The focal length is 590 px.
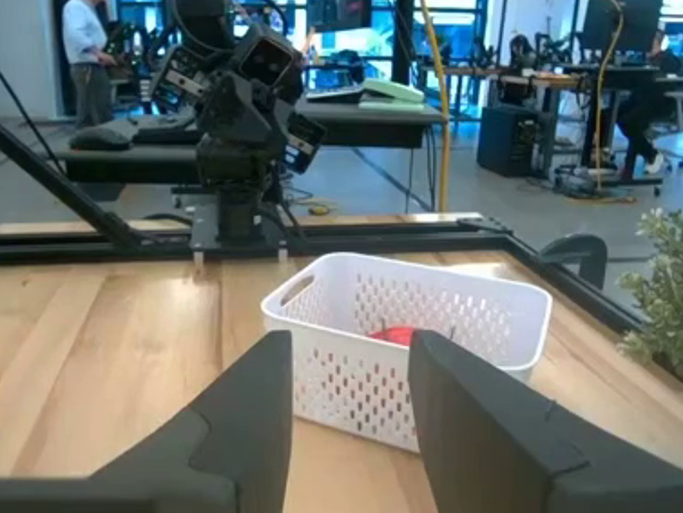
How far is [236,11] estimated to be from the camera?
1.910 feet

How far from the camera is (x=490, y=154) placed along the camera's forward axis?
484.0 cm

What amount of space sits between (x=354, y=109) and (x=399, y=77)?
473mm

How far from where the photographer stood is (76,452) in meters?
0.390

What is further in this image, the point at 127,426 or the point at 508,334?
the point at 508,334

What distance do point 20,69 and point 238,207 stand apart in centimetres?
512.2

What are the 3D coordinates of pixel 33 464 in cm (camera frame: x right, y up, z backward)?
(-20.5, -13.8, -37.6)

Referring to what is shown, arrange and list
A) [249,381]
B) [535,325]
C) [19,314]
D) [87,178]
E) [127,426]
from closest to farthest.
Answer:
1. [249,381]
2. [127,426]
3. [535,325]
4. [19,314]
5. [87,178]

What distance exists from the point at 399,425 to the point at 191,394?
0.558ft

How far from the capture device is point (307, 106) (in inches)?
43.93

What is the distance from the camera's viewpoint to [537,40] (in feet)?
14.560

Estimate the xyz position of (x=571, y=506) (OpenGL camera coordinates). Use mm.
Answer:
(22, -24, -57)

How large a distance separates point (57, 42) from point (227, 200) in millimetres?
5008

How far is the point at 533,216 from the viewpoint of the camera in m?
3.705

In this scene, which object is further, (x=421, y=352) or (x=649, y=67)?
(x=649, y=67)

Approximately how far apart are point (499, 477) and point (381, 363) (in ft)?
1.040

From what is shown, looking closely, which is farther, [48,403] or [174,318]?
[174,318]

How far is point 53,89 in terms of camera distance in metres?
4.892

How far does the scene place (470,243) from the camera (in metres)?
0.819

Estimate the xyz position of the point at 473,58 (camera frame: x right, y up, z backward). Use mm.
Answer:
(1008, 1519, -4562)

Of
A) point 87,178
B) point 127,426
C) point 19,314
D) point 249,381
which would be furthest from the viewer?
point 87,178

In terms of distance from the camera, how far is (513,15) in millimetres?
4544

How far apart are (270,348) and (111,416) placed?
15.24 inches
